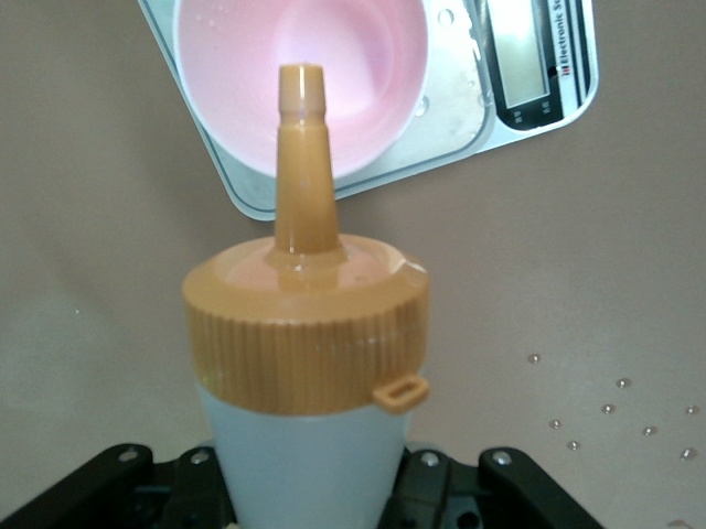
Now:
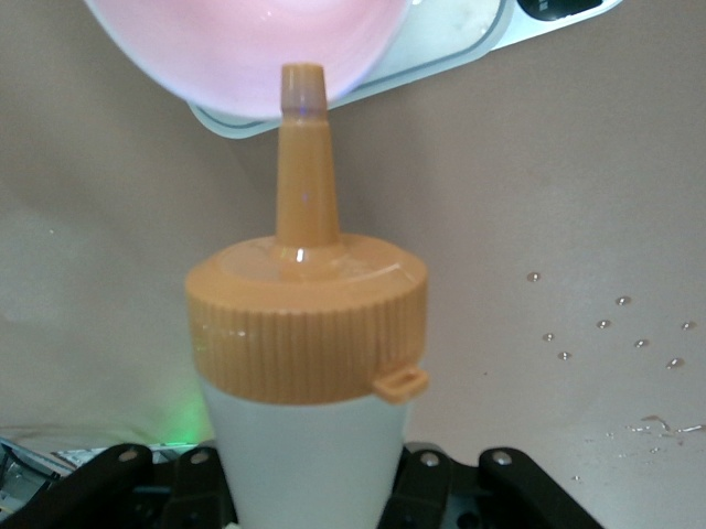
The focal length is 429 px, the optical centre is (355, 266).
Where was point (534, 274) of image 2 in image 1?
[534, 356]
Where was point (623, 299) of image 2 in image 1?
[623, 381]
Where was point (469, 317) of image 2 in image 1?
[474, 402]
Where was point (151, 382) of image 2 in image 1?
hidden
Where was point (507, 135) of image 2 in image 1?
[498, 223]
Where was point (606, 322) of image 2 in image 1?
[610, 407]
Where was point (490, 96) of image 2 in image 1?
[481, 191]
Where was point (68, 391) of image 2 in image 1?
hidden
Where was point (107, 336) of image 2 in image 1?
[108, 424]
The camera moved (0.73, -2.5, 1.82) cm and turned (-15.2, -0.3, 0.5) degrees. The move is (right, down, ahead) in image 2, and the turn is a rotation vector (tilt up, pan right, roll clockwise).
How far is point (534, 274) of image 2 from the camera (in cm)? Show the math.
Same point in image 1: (534, 356)
Lens distortion: small
Without the rotation = (534, 356) rotated by (15.2, 0.3, -0.5) degrees = (533, 239)
Shift in y = 239 − 274 = -35 px
Pixels from centre = 239 − 266 = -27 px
Depth = (focal length × move down − pixels from centre × move ahead) / shift = (429 × (-2.5) − (-27) × 1.82) / (-35) = (-1072.5 − (-49.14)) / (-35) = -1023.36 / (-35) = 29.2 cm
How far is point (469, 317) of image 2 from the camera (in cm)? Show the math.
Same point in image 1: (474, 402)
Lens distortion: small
Without the rotation = (474, 402) rotated by (15.2, 0.3, -0.5) degrees = (472, 283)
Shift in y = 283 − 317 = -34 px
Pixels from centre = 283 − 266 = 17 px
Depth = (focal length × move down − pixels from centre × move ahead) / shift = (429 × (-2.5) − 17 × 1.82) / (-34) = (-1072.5 − 30.94) / (-34) = -1103.44 / (-34) = 32.5 cm
